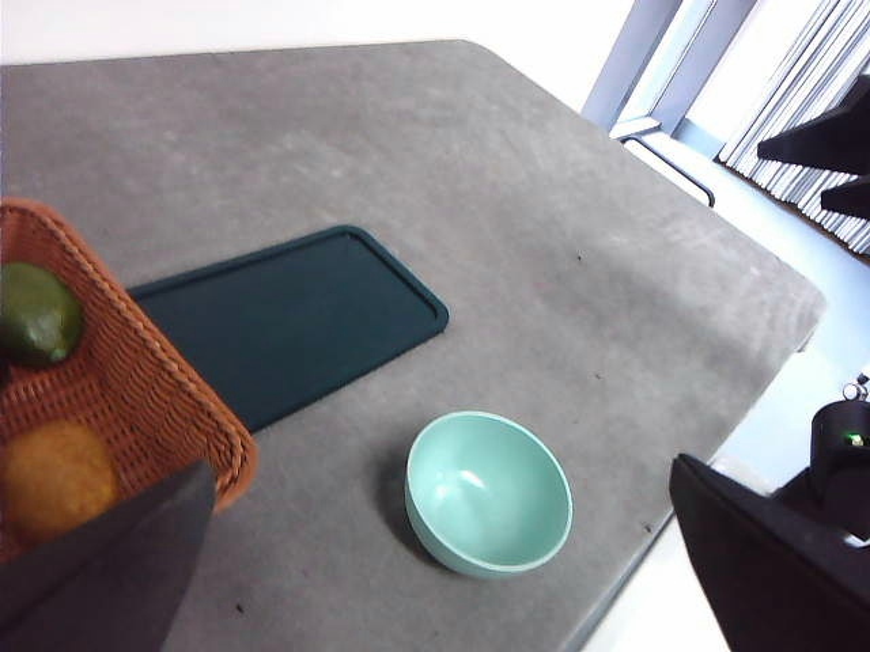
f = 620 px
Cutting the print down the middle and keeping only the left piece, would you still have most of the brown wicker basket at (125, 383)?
yes
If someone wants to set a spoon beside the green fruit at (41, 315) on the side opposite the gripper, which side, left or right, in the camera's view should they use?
left
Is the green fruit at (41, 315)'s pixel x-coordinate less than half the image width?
yes
